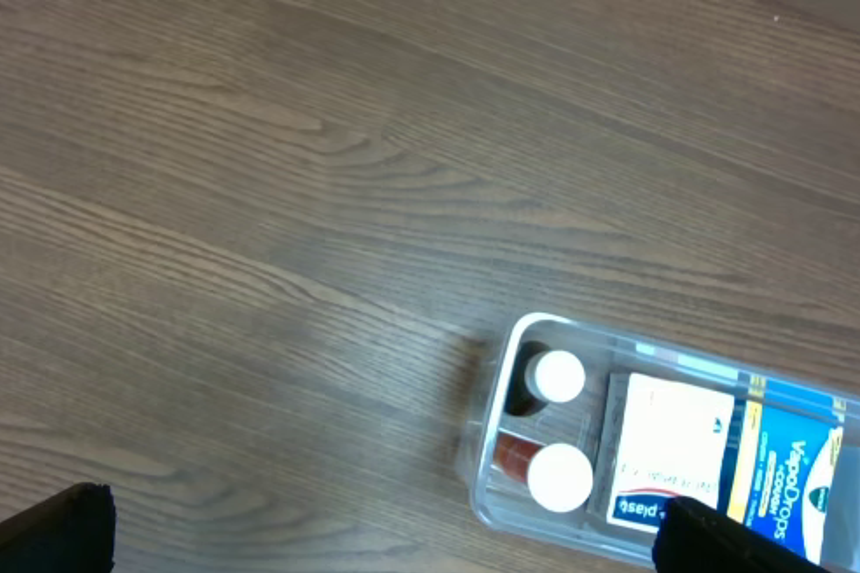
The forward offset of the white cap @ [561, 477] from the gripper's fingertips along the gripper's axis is 15.3 cm.
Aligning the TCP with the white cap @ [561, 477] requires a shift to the right.
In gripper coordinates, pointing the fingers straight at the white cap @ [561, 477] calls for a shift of 9.2 cm to the right and 13.0 cm down.
